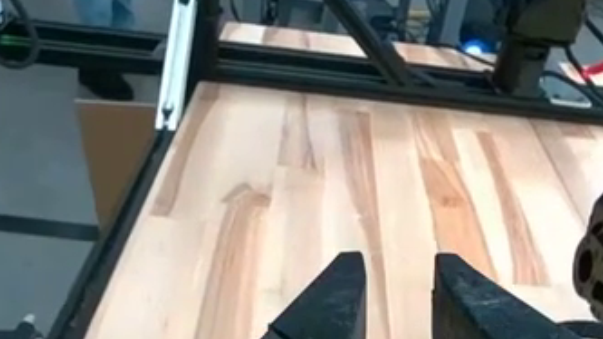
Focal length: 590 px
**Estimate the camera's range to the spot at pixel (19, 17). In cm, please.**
68.2 centimetres, roughly.

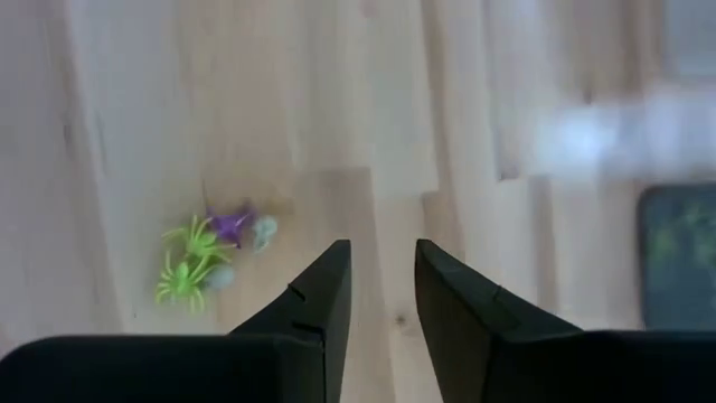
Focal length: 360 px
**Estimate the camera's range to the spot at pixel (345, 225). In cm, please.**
20.5 centimetres, roughly.

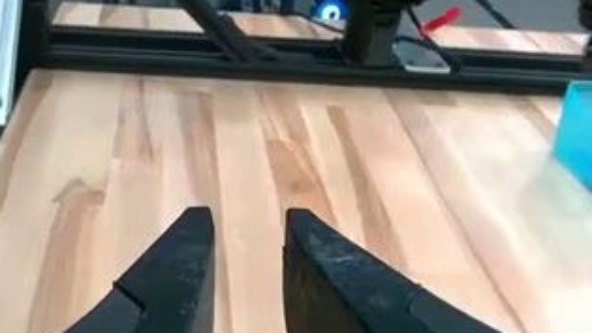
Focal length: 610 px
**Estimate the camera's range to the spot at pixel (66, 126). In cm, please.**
52.4 centimetres, roughly.

